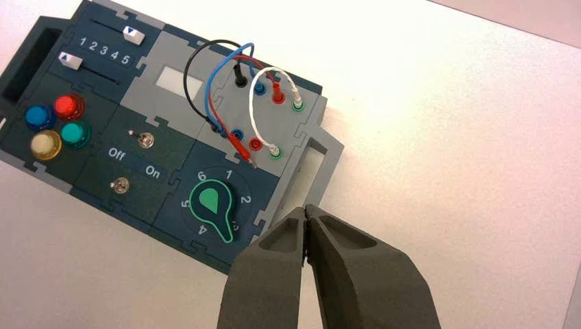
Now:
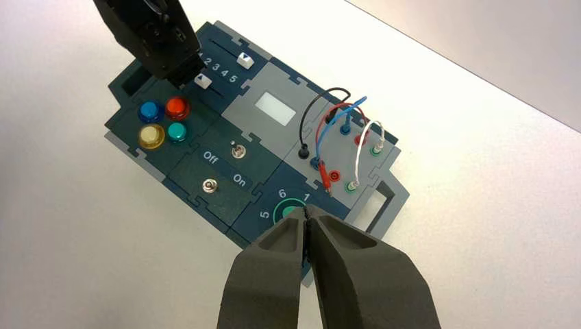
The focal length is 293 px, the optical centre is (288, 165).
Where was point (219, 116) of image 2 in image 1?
[118, 105]
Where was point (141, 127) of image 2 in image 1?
[32, 137]
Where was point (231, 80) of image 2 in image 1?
[124, 62]
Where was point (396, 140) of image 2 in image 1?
[320, 87]
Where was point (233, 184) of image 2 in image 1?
[146, 177]
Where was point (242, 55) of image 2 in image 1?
[127, 29]
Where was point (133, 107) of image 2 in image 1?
[19, 116]
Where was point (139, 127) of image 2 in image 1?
[30, 137]
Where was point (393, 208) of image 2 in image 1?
[328, 165]
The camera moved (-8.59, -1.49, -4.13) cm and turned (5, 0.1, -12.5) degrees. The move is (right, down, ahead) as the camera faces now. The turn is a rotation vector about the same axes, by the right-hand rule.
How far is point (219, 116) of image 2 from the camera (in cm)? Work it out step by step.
Match in image 1: (118, 105)
Lens distortion: small
Corrected for the turn = (118, 105) rotated by (-5, -0.1, 12.5) degrees = (135, 96)
Parallax in x = 135 - 219 = -84 px
Pixels from centre = 135 - 288 = -153 px
Depth = (focal length * move right - pixels from centre * move ahead) / parallax = (293 * (-8.59) - (-153) * (-4.13)) / (-84) = (-2516.87 - 631.89) / (-84) = -3148.76 / (-84) = 37.5 cm
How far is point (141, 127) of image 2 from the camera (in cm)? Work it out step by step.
Match in image 1: (32, 137)
Lens distortion: small
Corrected for the turn = (32, 137) rotated by (-5, -0.1, 12.5) degrees = (44, 108)
Parallax in x = 44 - 141 = -97 px
Pixels from centre = 44 - 288 = -244 px
Depth = (focal length * move right - pixels from centre * move ahead) / parallax = (293 * (-8.59) - (-244) * (-4.13)) / (-97) = (-2516.87 - 1007.72) / (-97) = -3524.59 / (-97) = 36.3 cm
